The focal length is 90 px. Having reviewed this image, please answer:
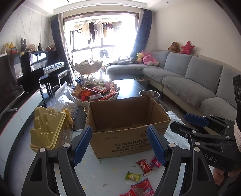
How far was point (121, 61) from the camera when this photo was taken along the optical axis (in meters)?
2.121

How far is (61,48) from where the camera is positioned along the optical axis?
1.823 meters

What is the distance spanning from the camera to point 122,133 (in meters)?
0.213

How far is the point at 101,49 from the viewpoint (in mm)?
3592

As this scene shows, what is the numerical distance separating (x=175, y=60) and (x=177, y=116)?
121.5 centimetres

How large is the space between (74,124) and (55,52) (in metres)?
2.578

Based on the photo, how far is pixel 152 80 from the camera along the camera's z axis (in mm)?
1538

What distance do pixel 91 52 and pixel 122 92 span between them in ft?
12.108

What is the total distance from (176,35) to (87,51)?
3452 mm

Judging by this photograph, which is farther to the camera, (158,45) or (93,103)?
(158,45)

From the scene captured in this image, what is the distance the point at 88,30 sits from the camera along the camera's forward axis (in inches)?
88.89

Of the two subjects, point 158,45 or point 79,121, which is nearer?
point 79,121

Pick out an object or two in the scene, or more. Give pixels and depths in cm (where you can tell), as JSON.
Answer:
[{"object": "open cardboard box", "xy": [128, 133], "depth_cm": 21.6}, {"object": "green packet", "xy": [132, 176], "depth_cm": 20.9}, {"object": "red bar", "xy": [144, 165], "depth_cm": 23.4}, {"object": "clear bag", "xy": [66, 96]}, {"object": "red pouch", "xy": [142, 187]}, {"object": "grey sofa", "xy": [188, 84], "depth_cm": 86.7}]

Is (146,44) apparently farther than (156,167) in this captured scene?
Yes

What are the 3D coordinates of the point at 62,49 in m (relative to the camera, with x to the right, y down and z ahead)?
(-1.542, -1.439, 1.853)

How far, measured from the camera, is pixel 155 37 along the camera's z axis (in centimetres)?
224.5

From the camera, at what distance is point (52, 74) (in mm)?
1560

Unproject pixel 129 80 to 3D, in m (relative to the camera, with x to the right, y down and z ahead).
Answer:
(0.120, -0.249, 1.036)
